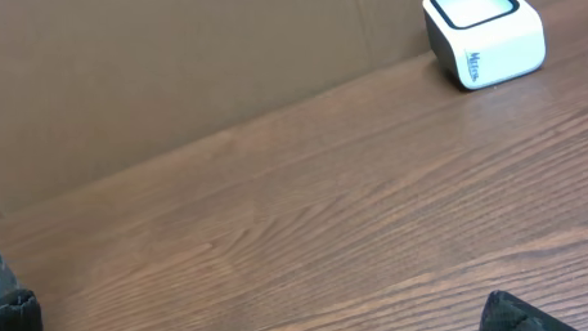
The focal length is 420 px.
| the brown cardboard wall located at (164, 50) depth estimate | 22.8 inches |
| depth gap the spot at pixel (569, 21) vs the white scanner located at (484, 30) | 3.6 inches |
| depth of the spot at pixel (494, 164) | 14.6 inches |
